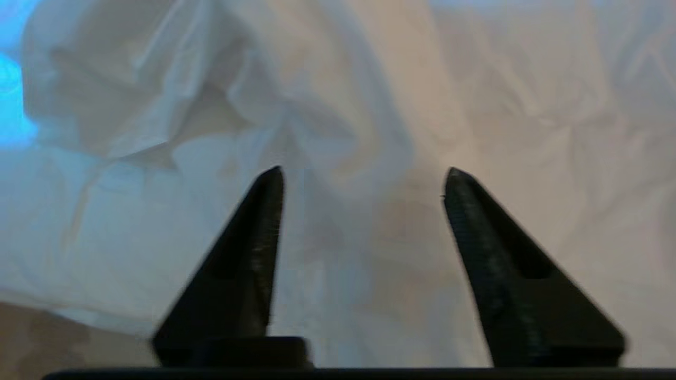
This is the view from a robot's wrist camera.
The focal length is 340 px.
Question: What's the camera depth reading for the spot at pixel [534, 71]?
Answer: 37.2 centimeters

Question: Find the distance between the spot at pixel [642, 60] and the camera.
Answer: 36.9 centimeters

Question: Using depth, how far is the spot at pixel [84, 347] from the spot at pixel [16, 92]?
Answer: 78.2 centimeters

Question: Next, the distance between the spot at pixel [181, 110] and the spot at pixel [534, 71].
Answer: 37.0 centimeters

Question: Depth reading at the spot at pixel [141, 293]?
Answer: 39.7 centimeters

